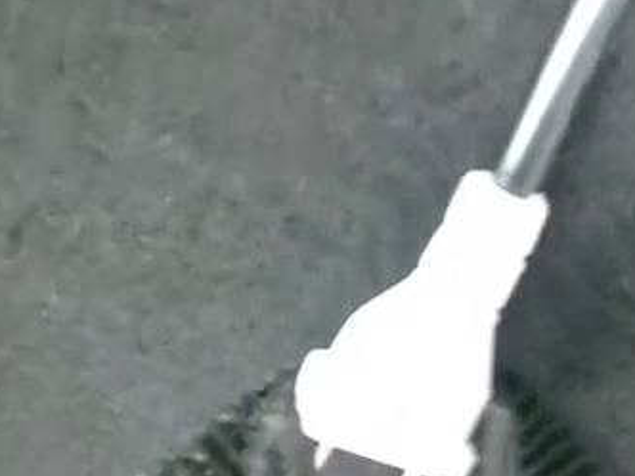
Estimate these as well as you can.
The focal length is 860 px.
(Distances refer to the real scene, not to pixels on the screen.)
point-to-point distance the spot at pixel (131, 253)–the spot at pixel (494, 71) = 53 mm
the spot at pixel (394, 390) distance from lens = 104 mm
the spot at pixel (343, 90) camera range = 99 mm
range delta the spot at pixel (56, 385) minus the spot at pixel (624, 215) = 32 mm
deeper of the spot at pixel (131, 253) and the spot at pixel (494, 71) = The spot at pixel (131, 253)
